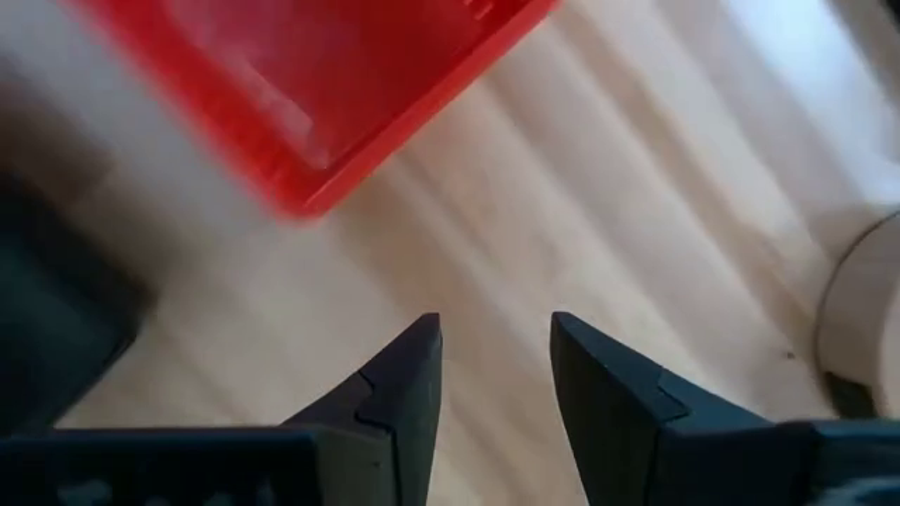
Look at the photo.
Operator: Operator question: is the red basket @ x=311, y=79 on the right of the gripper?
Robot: Nope.
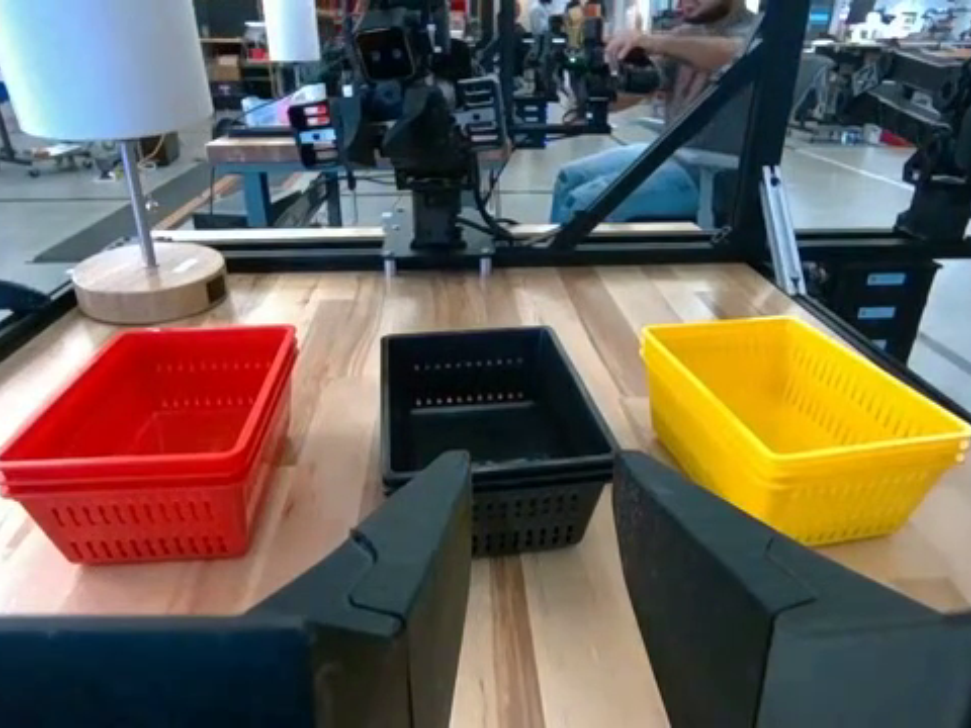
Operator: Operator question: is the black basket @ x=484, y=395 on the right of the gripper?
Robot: Nope.
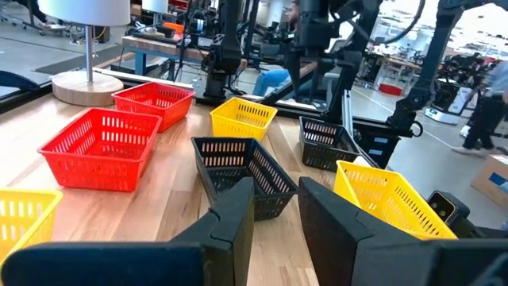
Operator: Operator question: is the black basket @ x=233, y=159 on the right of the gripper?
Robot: Nope.
